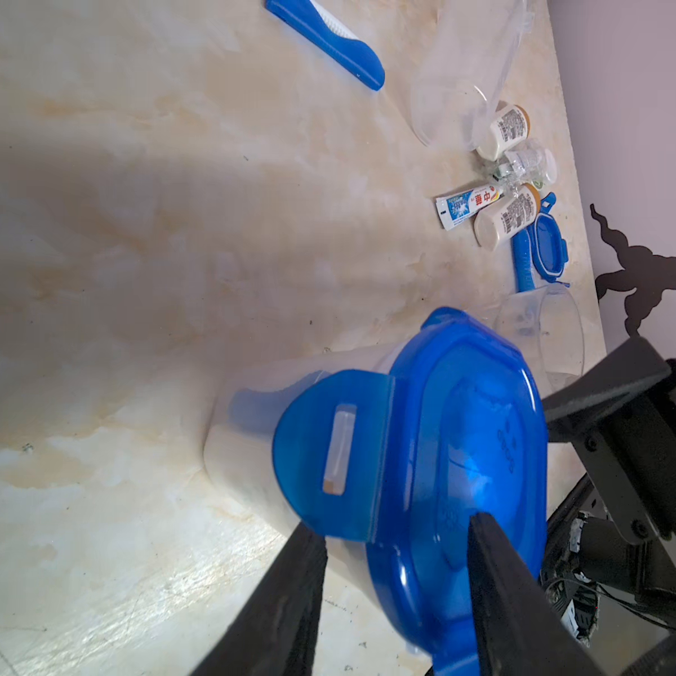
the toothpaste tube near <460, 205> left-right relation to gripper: right
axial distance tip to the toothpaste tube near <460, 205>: 30.8 centimetres
